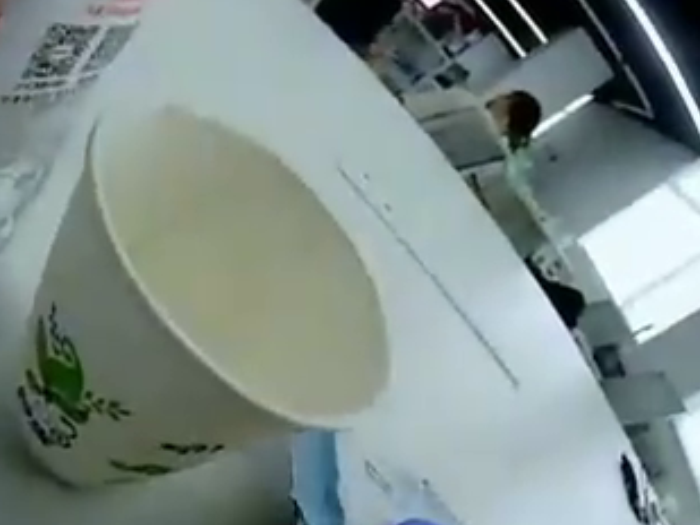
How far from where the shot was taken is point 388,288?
34.4 cm

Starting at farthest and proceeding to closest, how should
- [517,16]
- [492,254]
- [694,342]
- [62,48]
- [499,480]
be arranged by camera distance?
[517,16]
[694,342]
[492,254]
[499,480]
[62,48]

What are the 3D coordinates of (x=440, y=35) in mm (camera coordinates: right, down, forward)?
(1163, -2900, 5522)

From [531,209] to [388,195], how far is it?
3.015m

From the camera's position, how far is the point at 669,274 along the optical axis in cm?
313.7

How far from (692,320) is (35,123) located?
11.290 ft

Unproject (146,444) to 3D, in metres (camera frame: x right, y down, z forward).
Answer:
(-0.038, 0.033, 0.078)

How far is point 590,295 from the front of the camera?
3552 millimetres

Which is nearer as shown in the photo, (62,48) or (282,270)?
(62,48)

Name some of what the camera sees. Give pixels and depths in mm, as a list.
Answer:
- paper cup [205,304]: 115 mm

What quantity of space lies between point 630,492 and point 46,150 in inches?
42.06

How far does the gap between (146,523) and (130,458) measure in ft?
0.154

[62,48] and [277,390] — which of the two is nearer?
[62,48]

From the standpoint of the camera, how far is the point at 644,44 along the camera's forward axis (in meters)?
3.805

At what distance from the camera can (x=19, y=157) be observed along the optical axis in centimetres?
7.4

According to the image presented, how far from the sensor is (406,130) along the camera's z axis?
81.1 centimetres

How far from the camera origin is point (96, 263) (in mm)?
62

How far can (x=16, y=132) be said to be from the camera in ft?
0.222
